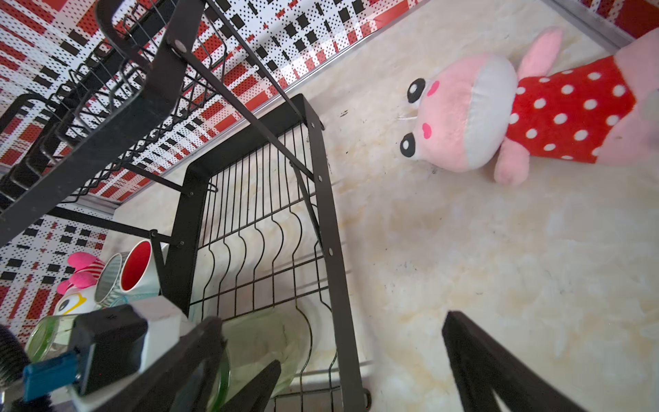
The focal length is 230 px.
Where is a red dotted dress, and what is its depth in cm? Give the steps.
Pixel: (568, 107)
Edge pixels: (559, 72), (581, 161)
Size in pixels = √((581 − 559)² + (161 − 72)²) = 92 px
Physical size ≈ 7.6 cm
Distance from the camera = focal length × physical size ÷ size in pixels = 230 × 7.6 ÷ 92 = 19.0 cm
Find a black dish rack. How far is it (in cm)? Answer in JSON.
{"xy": [255, 212], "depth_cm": 39.5}
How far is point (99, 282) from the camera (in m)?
0.452
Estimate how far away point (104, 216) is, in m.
0.767
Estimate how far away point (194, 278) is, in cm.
39.8
